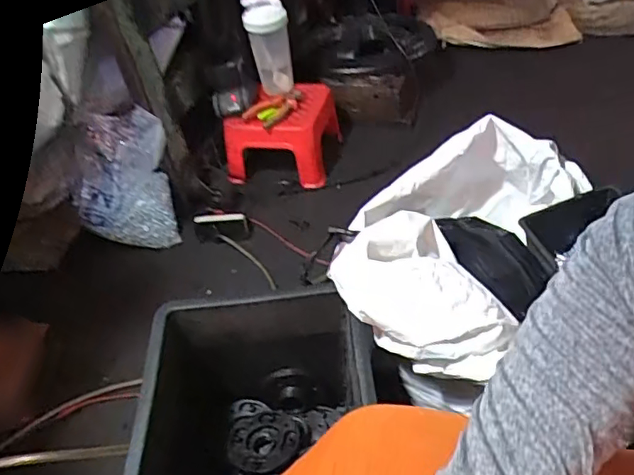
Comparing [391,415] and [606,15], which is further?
[606,15]

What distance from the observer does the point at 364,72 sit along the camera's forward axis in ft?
4.88

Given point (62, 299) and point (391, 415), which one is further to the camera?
point (62, 299)

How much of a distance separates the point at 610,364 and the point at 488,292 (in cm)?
33.6

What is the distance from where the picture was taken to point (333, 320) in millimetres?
759

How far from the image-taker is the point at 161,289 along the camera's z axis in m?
1.18

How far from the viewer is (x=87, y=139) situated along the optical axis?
116.6 centimetres

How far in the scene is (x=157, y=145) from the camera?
1.11 metres

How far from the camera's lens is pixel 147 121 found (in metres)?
1.16

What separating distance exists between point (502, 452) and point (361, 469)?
13.1 centimetres

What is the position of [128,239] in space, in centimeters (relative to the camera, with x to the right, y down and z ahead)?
(-40.1, 0.5, 120.3)

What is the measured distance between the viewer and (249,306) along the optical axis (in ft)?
2.44

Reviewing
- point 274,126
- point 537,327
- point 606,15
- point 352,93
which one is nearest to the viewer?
point 537,327

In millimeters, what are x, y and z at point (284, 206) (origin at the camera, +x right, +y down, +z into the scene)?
(-78, -73, 1332)

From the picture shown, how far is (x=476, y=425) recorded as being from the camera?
32.8 centimetres

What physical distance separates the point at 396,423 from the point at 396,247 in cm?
27.6

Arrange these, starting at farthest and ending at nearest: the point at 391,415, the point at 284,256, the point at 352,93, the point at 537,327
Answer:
the point at 352,93 → the point at 284,256 → the point at 391,415 → the point at 537,327

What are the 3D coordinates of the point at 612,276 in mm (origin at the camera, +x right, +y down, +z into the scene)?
(167, 22, 320)

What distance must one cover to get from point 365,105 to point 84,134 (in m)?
0.69

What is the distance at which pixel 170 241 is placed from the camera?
3.974 ft

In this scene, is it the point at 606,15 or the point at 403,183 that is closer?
the point at 403,183

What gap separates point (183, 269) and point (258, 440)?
491 mm

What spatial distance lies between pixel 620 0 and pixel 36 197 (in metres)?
2.44
